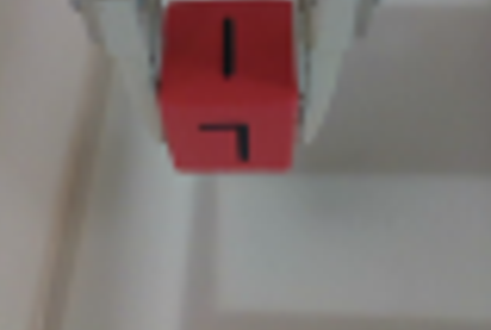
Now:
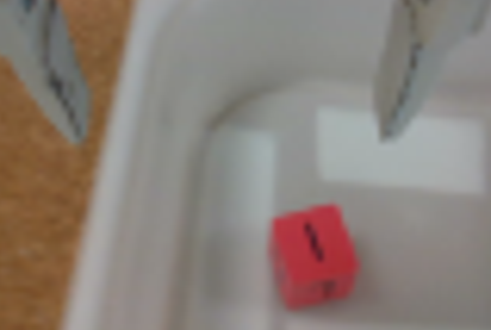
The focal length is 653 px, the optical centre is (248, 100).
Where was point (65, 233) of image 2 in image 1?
out of view
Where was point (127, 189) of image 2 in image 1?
out of view
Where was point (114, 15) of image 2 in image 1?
out of view
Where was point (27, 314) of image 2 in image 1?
out of view
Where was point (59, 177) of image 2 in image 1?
out of view
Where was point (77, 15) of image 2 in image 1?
out of view
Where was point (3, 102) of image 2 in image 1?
out of view
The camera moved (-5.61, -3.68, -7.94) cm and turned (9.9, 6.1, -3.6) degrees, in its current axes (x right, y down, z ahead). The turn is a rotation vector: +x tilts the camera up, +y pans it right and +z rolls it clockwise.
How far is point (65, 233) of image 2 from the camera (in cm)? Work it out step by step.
Same point in image 1: out of view, so can't triangulate
Estimated depth ≈ 33.6 cm
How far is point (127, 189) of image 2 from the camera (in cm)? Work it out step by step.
Same point in image 1: out of view, so can't triangulate
Estimated depth ≈ 25.7 cm
